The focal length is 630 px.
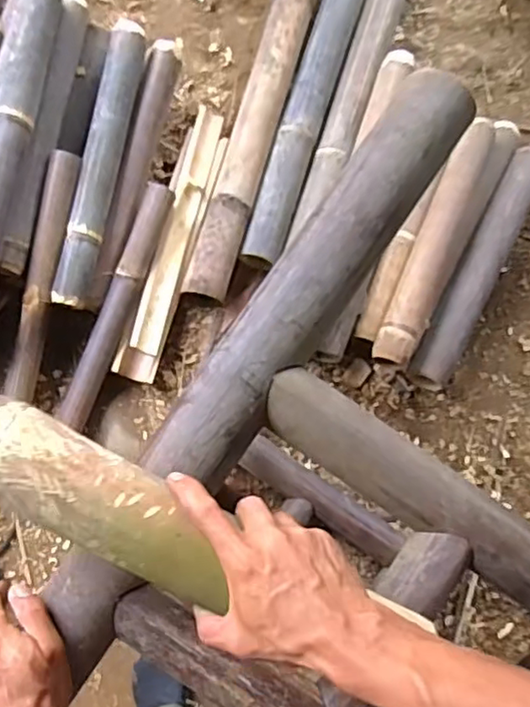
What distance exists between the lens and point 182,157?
1.174 metres

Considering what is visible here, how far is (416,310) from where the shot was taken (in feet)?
3.626

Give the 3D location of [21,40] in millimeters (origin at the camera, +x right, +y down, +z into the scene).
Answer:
(-386, -486, 993)

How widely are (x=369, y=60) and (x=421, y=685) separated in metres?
1.117

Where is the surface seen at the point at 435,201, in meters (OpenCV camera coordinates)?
(0.291, -0.260, 1.180)

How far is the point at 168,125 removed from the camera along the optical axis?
1.204 meters

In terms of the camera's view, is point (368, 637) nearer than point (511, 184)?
Yes

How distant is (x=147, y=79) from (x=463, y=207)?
1.915 ft

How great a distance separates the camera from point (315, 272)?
0.536 m

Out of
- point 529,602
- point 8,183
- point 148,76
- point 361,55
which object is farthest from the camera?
point 361,55

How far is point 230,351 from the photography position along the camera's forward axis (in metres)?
0.521

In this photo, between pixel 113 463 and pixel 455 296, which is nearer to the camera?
pixel 113 463

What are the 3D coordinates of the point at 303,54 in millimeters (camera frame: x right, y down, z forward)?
(60, -535, 1211)

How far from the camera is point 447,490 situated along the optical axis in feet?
1.731

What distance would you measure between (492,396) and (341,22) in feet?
2.409

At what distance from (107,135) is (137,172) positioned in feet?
0.270

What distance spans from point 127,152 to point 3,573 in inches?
29.92

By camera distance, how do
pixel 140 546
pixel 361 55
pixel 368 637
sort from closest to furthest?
pixel 368 637, pixel 140 546, pixel 361 55

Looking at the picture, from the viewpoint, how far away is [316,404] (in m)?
0.518

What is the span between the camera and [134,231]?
1063 millimetres

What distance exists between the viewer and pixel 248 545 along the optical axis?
0.400 metres

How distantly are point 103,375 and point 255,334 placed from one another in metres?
0.625

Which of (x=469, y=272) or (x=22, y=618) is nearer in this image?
(x=22, y=618)
